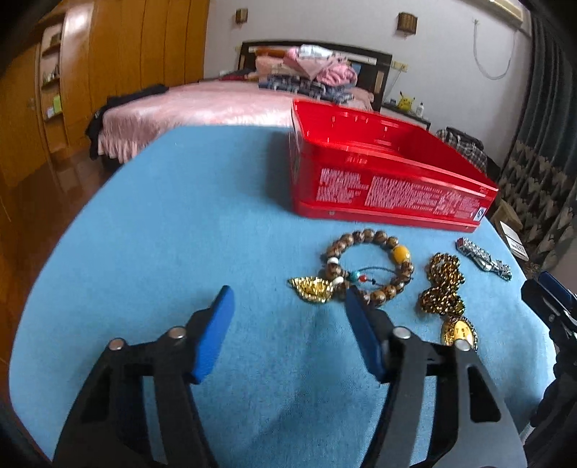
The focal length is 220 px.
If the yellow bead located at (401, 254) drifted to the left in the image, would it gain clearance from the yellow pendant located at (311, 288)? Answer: no
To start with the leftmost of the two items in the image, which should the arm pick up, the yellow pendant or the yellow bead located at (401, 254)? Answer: the yellow pendant
